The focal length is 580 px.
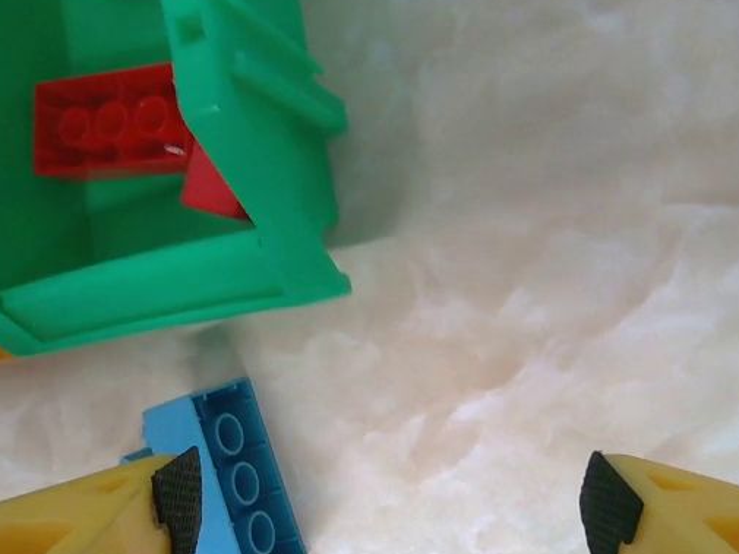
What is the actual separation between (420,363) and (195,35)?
0.364 feet

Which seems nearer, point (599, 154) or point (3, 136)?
point (599, 154)

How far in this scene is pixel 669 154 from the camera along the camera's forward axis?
0.152m

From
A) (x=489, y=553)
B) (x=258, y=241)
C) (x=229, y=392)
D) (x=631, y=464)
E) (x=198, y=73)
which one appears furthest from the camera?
(x=229, y=392)

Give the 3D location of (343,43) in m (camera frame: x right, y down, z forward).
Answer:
(-0.009, -0.076, 0.187)

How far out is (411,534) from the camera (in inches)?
7.08

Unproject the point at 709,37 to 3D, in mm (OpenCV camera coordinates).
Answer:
(91, -64, 149)

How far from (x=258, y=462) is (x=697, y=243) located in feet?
0.489

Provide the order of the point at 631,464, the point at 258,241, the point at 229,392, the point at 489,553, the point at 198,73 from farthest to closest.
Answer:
the point at 229,392 → the point at 489,553 → the point at 258,241 → the point at 198,73 → the point at 631,464

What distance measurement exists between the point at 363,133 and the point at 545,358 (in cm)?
8.9

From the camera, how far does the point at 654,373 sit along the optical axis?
0.154 m

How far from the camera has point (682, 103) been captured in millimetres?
151

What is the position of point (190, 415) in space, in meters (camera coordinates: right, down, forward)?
(-0.052, 0.041, 0.171)

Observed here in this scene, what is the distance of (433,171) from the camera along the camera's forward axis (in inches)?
6.94

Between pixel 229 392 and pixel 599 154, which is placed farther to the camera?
pixel 229 392

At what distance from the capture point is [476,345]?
0.565 feet

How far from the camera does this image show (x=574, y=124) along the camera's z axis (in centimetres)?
16.1

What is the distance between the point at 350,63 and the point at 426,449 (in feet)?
0.411

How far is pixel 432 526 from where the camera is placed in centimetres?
17.7

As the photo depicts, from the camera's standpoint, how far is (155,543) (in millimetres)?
80

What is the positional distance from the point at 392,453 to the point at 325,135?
0.103 metres

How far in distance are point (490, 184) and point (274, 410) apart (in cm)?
10.3

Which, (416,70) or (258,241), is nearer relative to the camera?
(258,241)
